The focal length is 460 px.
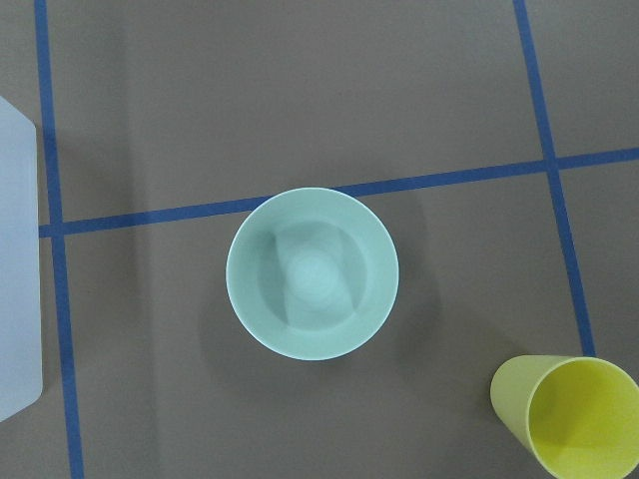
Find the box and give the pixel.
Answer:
(15,269)

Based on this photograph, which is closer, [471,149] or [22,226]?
[22,226]

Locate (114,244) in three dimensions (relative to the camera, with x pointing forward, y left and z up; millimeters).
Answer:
(359, 159, -2)

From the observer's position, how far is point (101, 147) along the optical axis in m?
0.366

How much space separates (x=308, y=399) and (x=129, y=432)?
135 millimetres

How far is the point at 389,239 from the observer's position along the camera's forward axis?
31.8 cm

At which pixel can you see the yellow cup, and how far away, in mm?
(569,413), 333 mm

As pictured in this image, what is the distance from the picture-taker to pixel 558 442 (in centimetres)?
32.4

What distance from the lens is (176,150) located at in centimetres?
36.8

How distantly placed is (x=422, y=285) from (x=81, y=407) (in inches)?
10.77

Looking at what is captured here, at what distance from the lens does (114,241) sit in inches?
14.14

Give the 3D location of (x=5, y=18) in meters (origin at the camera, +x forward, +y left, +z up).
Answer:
(0.375, 0.256, 0.183)

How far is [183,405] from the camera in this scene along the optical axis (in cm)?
34.8

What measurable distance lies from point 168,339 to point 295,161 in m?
0.169

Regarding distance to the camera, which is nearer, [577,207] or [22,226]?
[22,226]

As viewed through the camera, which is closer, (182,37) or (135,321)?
(135,321)

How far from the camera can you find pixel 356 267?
0.359 metres

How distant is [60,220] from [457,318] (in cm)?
31.7

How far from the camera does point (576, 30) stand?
385 mm
